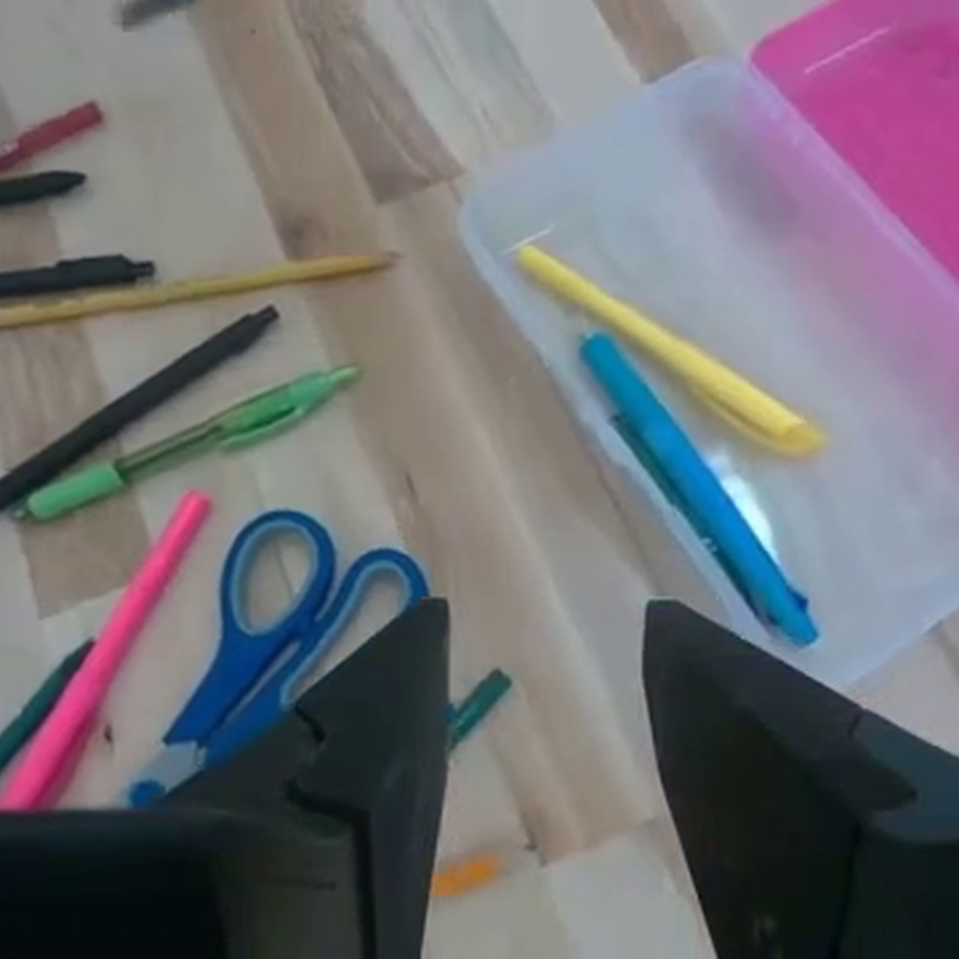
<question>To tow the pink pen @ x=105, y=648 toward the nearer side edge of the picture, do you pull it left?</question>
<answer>yes</answer>
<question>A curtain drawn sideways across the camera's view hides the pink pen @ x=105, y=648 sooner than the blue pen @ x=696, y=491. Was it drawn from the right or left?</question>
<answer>left</answer>
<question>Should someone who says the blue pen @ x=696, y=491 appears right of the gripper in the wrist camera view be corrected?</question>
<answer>no</answer>
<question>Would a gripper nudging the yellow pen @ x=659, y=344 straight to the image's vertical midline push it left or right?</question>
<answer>left</answer>
